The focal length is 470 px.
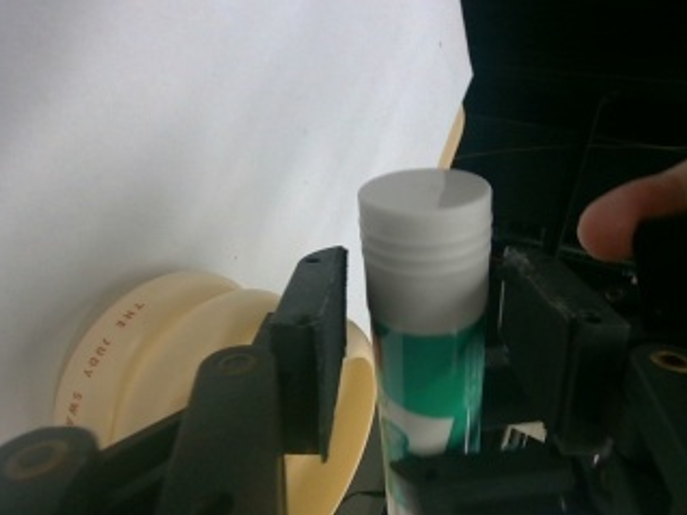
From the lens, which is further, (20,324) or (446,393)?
(20,324)

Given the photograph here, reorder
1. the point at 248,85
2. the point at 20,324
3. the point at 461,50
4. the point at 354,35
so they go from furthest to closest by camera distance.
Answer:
the point at 461,50 > the point at 354,35 > the point at 248,85 > the point at 20,324

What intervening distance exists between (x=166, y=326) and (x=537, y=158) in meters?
1.354

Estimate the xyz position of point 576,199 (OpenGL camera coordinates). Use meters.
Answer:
(0.676, 0.169, -1.306)

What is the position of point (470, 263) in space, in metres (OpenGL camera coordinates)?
(0.025, -0.001, -0.089)

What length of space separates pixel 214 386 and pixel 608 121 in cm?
142.2

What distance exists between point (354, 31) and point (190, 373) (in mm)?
241

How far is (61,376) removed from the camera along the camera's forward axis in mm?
190

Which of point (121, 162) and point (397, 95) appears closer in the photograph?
point (121, 162)

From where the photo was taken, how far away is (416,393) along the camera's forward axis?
0.099 metres

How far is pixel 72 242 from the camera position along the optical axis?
0.181 metres

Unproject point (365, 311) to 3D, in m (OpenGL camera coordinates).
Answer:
(0.020, -0.049, -0.425)

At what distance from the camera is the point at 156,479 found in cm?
6.3

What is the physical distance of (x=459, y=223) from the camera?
86 mm

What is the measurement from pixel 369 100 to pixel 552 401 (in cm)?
30.1

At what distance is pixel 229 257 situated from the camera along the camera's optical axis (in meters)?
0.255

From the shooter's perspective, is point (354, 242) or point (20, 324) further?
point (354, 242)

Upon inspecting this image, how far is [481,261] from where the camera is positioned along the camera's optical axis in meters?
0.092

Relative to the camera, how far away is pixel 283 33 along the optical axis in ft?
0.817

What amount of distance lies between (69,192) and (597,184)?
4.503 feet

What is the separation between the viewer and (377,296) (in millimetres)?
97

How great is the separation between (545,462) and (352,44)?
11.25 inches

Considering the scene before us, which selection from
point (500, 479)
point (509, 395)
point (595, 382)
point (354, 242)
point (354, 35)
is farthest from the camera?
point (354, 242)
